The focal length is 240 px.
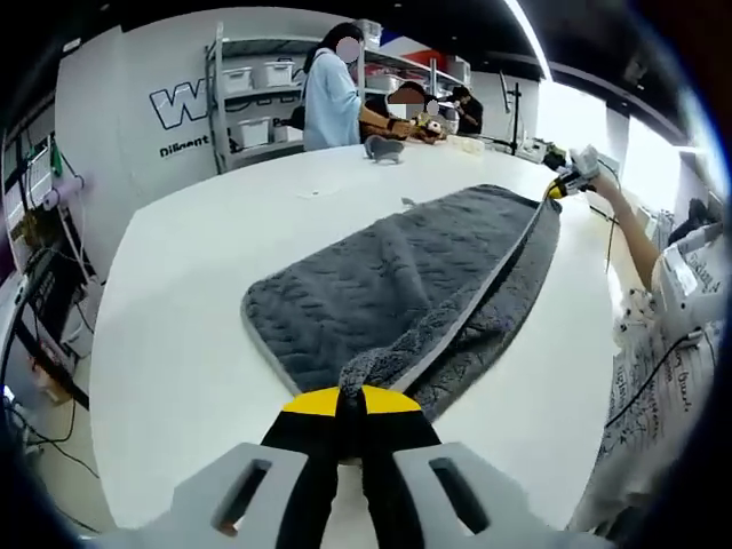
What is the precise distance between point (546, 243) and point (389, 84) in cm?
312.3

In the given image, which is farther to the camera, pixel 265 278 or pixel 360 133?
pixel 360 133

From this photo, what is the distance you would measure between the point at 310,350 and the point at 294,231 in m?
0.227

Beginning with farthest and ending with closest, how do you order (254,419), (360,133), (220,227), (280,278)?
(360,133)
(220,227)
(280,278)
(254,419)

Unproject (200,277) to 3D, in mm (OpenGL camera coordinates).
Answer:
(-212, 0, -274)

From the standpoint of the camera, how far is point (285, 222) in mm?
387

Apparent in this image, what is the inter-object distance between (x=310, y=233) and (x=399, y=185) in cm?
29.4

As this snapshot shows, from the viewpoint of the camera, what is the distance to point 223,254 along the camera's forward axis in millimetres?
316

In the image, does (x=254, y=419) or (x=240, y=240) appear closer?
(x=254, y=419)

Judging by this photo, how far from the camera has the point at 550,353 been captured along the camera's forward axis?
0.173 meters

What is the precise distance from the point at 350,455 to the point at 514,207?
567 millimetres

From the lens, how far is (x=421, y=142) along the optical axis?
4.388ft

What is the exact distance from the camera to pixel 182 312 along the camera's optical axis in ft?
0.734

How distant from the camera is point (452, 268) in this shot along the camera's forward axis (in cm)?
26.9

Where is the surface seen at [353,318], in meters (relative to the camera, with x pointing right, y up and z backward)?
(-0.004, -0.036, -0.210)

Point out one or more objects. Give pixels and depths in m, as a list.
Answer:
- white tabletop (172,343): 0.189 m

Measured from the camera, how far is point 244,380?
0.553 feet

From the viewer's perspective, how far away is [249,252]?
12.55 inches
